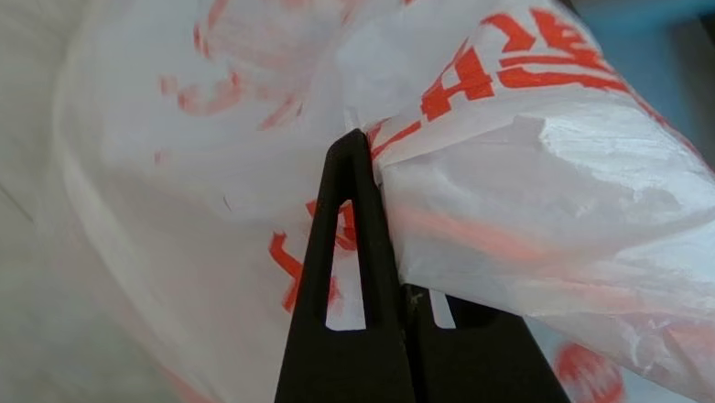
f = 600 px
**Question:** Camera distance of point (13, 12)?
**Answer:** About 74.7 cm from the camera.

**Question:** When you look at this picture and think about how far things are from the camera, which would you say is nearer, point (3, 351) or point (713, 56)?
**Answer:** Closer: point (3, 351)

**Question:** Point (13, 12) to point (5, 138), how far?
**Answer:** Looks like 17.9 cm.

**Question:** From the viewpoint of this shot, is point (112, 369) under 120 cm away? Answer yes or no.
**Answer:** yes

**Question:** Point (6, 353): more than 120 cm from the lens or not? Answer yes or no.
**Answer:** no

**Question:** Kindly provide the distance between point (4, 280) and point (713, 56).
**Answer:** About 132.6 cm apart.

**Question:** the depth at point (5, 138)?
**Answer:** Looks like 70.4 cm.

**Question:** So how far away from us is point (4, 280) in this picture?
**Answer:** Its depth is about 72.3 cm.

